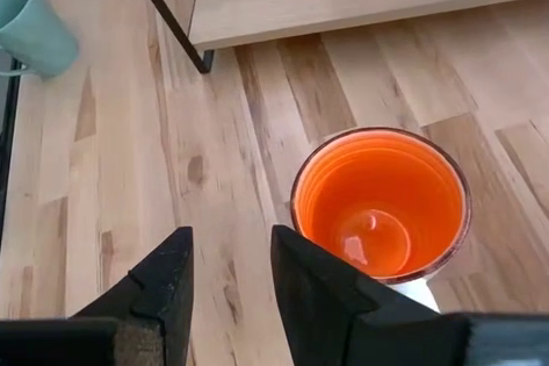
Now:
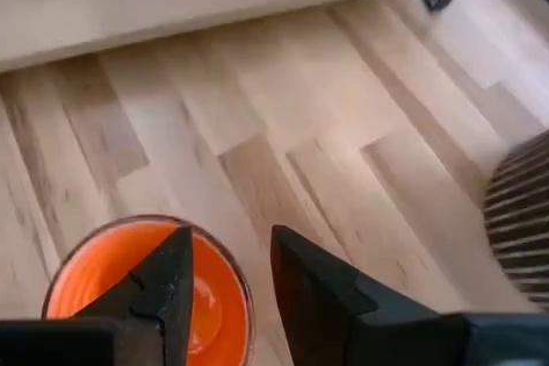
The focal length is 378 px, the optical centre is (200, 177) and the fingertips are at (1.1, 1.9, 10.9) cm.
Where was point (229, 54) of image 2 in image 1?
[442, 39]
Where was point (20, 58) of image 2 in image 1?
[268, 32]
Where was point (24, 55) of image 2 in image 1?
[273, 29]
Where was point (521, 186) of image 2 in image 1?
out of view
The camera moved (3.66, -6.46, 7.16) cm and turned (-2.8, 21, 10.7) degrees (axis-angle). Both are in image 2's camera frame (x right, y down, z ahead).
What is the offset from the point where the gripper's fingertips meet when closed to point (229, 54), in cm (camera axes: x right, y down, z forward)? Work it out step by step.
In image 1: (442, 39)
Lens distortion: small
Without the rotation = (442, 39) rotated by (2.8, -21, -10.7) degrees = (255, 11)
Shift in y = 11 − 54 = -43 px
Pixels from centre = 11 − 177 = -166 px
Depth = (focal length × move down − pixels from centre × move ahead) / shift = (378 × (-6.46) − (-166) × 7.16) / (-43) = (-2441.88 − (-1188.56)) / (-43) = -1253.32 / (-43) = 29.1 cm
Right of the camera = (x − centre x) × depth / focal length = (229 − 200) × 29.1 / 378 = 2.2 cm
Down from the camera = (y − centre y) × depth / focal length = (54 − 177) × 29.1 / 378 = -9.5 cm
From the fingertips = (right, down, depth) − fingertips = (2.2, -9.5, 29.1) − (1.1, 1.9, 10.9) = (1.1, -11.4, 18.2) cm
Between the fingers? no
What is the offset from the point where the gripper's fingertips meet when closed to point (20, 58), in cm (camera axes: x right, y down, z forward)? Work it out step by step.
In image 1: (268, 32)
Lens distortion: small
Without the rotation = (268, 32) rotated by (2.8, -21, -10.7) degrees = (97, 11)
Shift in x = 97 − 20 = 77 px
Pixels from centre = 97 − 200 = -103 px
Depth = (focal length × move right − pixels from centre × move ahead) / shift = (378 × 3.66 − (-103) × 7.16) / 77 = (1383.48 − (-737.48)) / 77 = 2120.96 / 77 = 27.5 cm
Right of the camera = (x − centre x) × depth / focal length = (20 − 200) × 27.5 / 378 = -13.1 cm
Down from the camera = (y − centre y) × depth / focal length = (58 − 177) × 27.5 / 378 = -8.7 cm
From the fingertips = (right, down, depth) − fingertips = (-13.1, -8.7, 27.5) − (1.1, 1.9, 10.9) = (-14.2, -10.6, 16.6) cm
Between the fingers? no
